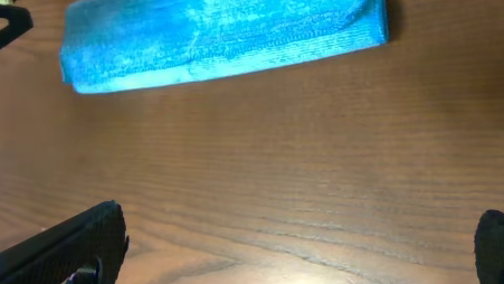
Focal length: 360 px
Is the cloth near (273, 7) less than 10 inches away from the gripper tips or not? Return JSON. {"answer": true}
